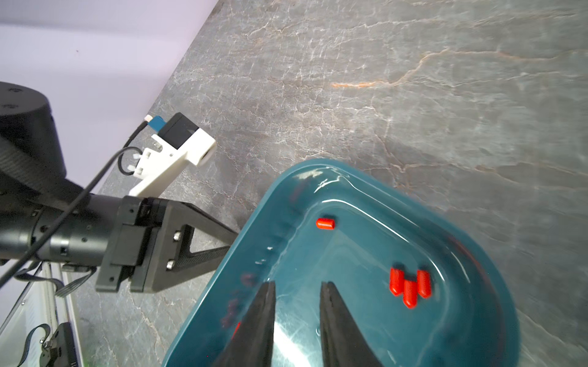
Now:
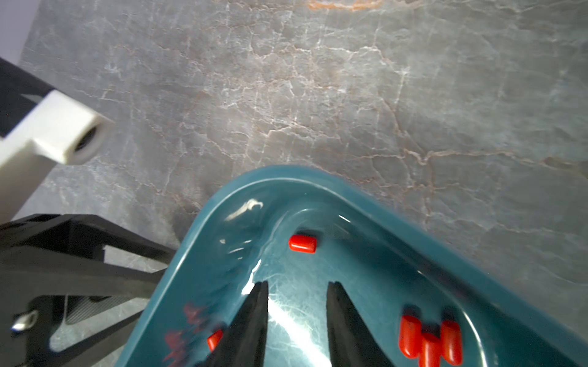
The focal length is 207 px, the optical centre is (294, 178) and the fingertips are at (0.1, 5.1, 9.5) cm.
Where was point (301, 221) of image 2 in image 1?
[324, 208]
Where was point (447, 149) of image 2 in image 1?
[417, 162]
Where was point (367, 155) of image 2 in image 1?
[367, 168]
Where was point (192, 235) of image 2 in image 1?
[259, 207]
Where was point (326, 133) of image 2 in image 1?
[342, 156]
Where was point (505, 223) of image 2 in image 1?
[456, 206]
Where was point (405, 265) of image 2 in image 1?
[395, 237]
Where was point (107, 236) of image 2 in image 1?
[203, 215]
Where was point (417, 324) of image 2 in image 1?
[401, 274]
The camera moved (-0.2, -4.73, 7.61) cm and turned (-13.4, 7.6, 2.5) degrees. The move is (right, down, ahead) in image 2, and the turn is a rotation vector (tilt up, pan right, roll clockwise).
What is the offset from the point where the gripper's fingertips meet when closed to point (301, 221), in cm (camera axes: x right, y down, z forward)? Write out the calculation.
In image 1: (324, 208)
Lens distortion: small
With the camera's turn undone = (324, 208) rotated by (13.4, -7.6, -2.5) degrees = (296, 158)
Disparity in y = 158 − 221 = -63 px
Pixels from centre = 158 − 178 = -20 px
Depth = (focal length × move down − pixels from centre × move ahead) / disparity = (207 × (-4.73) − (-20) × 7.61) / (-63) = (-979.11 − (-152.2)) / (-63) = -826.91 / (-63) = 13.1 cm
Right of the camera ≈ 0.4 cm
Down from the camera ≈ 2.5 cm
Offset = (right, down, depth) − fingertips = (0.4, 2.5, 13.1) − (0.1, 5.1, 9.5) = (0.3, -2.6, 3.6) cm
Is that point where the fingertips would close? no
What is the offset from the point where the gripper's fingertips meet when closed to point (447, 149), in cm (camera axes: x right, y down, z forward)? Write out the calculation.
In image 1: (417, 162)
Lens distortion: small
With the camera's turn undone = (417, 162) rotated by (13.4, -7.6, -2.5) degrees = (385, 109)
Disparity in x = 385 − 447 = -62 px
Pixels from centre = 385 − 294 = 91 px
Depth = (focal length × move right − pixels from centre × move ahead) / disparity = (207 × (-0.2) − 91 × 7.61) / (-62) = (-41.4 − 692.51) / (-62) = -733.91 / (-62) = 11.8 cm
Right of the camera = (x − centre x) × depth / focal length = (447 − 294) × 11.8 / 207 = 8.7 cm
Down from the camera = (y − centre y) × depth / focal length = (149 − 178) × 11.8 / 207 = -1.7 cm
Offset = (right, down, depth) − fingertips = (8.7, -1.7, 11.8) − (0.1, 5.1, 9.5) = (8.6, -6.8, 2.3) cm
Is that point where the fingertips would close? no
